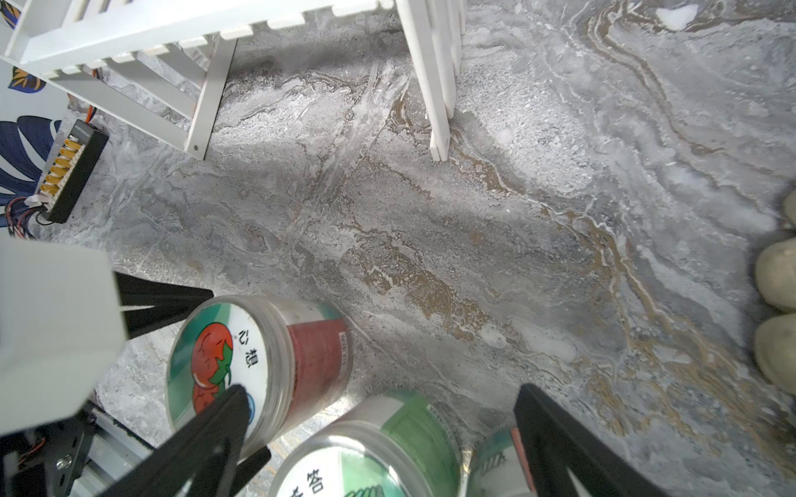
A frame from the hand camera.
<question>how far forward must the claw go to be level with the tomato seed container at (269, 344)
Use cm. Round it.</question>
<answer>about 5cm</answer>
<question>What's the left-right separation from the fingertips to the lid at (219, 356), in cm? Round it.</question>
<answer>9cm to the left</answer>
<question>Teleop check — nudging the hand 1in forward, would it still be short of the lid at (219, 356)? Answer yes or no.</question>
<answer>yes</answer>
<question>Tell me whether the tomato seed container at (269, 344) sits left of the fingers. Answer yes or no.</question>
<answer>yes</answer>
